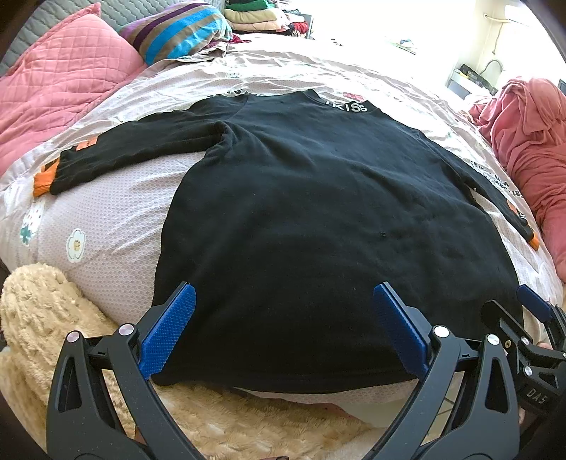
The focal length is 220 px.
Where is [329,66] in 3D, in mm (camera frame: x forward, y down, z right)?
(592, -548, 162)

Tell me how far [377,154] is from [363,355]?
269mm

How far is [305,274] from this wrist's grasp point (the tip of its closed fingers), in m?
0.03

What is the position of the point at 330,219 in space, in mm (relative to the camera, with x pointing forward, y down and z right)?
(187, -5, 42)

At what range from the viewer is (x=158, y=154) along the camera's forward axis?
222 millimetres

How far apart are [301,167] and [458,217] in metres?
0.22

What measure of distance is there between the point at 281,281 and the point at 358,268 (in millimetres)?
63

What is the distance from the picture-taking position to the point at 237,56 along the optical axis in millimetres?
588

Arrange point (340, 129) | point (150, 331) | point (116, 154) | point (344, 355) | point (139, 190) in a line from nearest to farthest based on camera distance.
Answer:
point (150, 331), point (344, 355), point (139, 190), point (116, 154), point (340, 129)

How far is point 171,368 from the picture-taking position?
0.402 feet

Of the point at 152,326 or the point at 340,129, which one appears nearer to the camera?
the point at 152,326

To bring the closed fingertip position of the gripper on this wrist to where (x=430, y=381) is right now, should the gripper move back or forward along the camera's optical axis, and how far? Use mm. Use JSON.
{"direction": "back", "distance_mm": 91}

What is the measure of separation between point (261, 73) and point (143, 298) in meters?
0.56

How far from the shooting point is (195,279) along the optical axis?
0.14 meters

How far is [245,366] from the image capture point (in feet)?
0.43

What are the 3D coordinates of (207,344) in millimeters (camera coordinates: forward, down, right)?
(130, 83, -53)

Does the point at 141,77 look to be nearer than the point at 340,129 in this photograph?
No

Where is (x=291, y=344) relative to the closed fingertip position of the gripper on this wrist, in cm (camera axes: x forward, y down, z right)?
(0.4, 4.7, 0.6)

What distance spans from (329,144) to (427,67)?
3070mm

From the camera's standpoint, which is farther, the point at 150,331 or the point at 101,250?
the point at 101,250

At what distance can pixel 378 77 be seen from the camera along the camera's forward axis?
628 mm

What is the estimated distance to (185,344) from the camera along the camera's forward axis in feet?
0.42

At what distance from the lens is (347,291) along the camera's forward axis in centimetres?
15.3

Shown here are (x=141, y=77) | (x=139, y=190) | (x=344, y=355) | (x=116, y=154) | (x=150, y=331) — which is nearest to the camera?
(x=150, y=331)

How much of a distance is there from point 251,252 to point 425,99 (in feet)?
2.73

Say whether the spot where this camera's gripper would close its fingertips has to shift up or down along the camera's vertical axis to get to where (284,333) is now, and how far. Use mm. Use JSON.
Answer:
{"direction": "down", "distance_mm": 39}

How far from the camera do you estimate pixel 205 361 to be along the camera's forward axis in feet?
0.42
